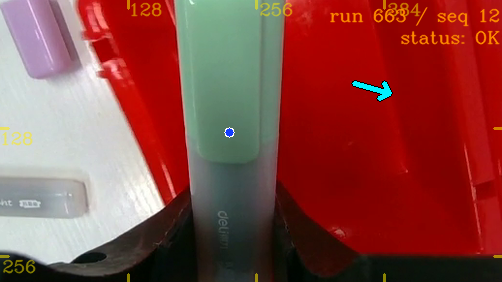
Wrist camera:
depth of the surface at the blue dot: 8.9 centimetres
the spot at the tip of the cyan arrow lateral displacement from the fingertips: right by 7.7 centimetres
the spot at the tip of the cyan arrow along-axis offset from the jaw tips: 6.4 centimetres
